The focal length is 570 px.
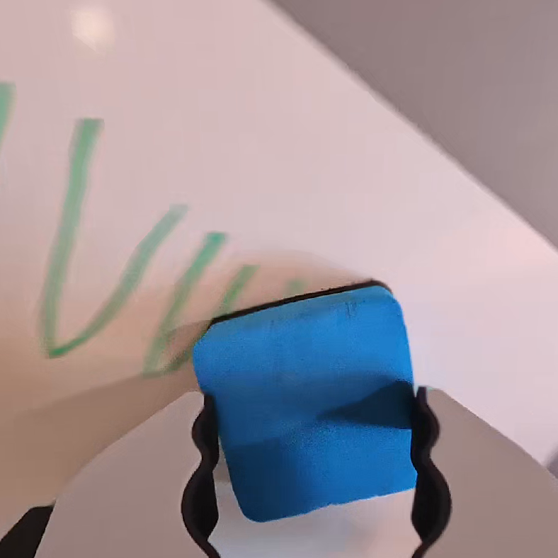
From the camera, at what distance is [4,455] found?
15.6cm

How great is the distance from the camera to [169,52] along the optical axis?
143 mm

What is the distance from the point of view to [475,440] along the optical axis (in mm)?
101

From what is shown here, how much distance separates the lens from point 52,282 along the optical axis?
5.89 inches

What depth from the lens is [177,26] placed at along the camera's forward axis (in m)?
0.14

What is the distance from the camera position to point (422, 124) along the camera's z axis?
0.473 feet
